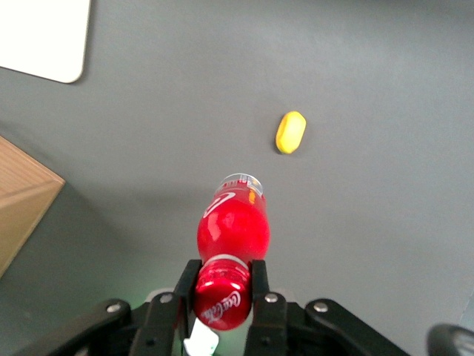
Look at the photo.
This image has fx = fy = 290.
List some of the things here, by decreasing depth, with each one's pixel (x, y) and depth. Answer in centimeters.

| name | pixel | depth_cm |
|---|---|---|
| yellow oblong object | [290, 131] | 55.7 |
| white flat board | [44, 38] | 54.4 |
| wooden box | [28, 188] | 50.0 |

